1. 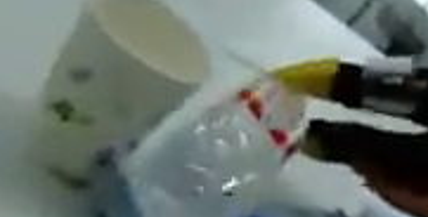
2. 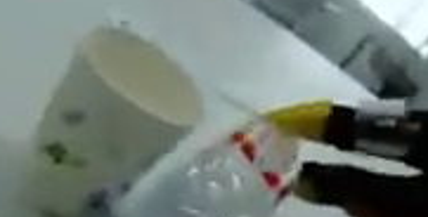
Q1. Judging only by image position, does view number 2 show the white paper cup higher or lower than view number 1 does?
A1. lower

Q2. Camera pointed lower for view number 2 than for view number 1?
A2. no

